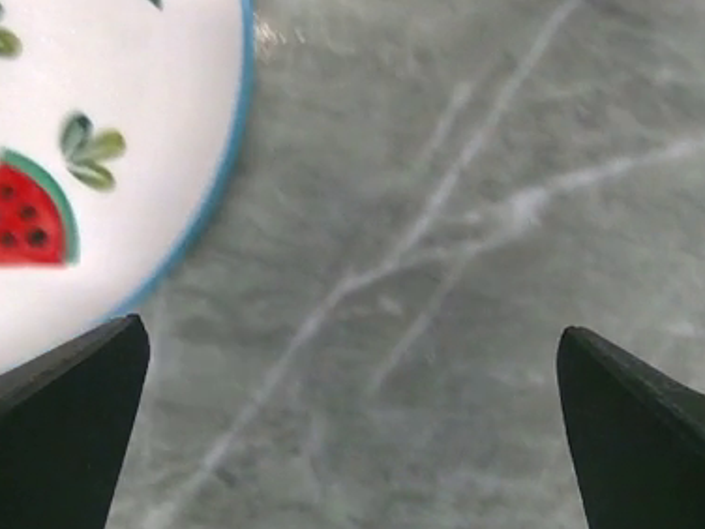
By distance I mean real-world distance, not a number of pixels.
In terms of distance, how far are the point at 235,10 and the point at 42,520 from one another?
157 millimetres

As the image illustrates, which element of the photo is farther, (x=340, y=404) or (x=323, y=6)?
(x=340, y=404)

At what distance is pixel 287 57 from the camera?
0.225 m

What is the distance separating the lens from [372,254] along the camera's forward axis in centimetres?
24.1

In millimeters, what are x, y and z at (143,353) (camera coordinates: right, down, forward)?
(-42, 18, 151)

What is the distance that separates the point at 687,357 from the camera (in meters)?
0.267

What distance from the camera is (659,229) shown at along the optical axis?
25.5cm

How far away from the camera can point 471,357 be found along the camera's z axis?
25.3 cm

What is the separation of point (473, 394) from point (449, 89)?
105 mm

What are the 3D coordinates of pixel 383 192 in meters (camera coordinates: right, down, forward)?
(0.010, -0.023, 0.238)

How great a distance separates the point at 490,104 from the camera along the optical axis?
23.7 centimetres

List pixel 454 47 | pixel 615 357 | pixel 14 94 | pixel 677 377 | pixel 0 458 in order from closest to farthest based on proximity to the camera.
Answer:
pixel 0 458, pixel 615 357, pixel 14 94, pixel 454 47, pixel 677 377

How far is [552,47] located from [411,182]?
6.4 cm

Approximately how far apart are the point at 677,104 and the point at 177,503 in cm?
21.7

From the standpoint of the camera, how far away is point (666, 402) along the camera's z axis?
0.324 feet

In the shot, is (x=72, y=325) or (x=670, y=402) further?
(x=72, y=325)

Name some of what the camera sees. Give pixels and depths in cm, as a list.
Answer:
- watermelon plate (6, 98): 21.2 cm

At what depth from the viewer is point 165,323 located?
0.235m
